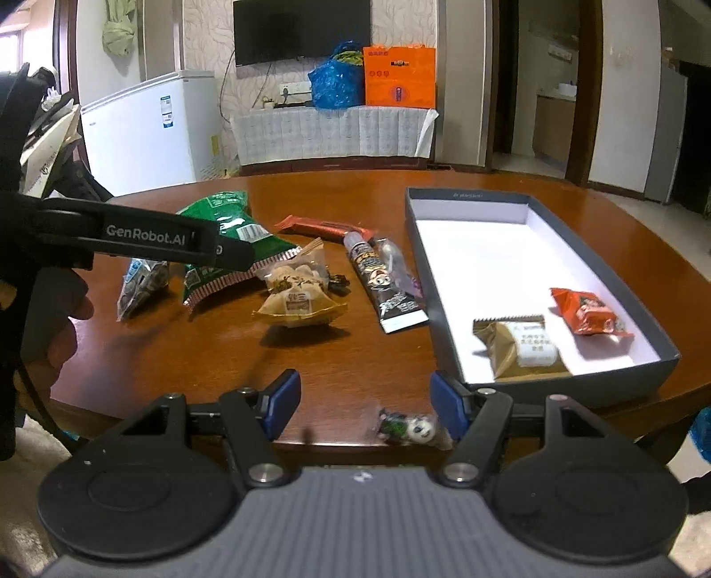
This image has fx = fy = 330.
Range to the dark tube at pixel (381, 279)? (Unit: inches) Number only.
10.4
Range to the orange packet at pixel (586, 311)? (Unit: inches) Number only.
8.1
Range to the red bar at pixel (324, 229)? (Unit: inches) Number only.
14.4
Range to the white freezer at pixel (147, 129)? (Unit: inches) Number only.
56.4
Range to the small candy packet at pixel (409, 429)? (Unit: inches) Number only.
6.2
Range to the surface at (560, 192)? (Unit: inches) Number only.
22.0
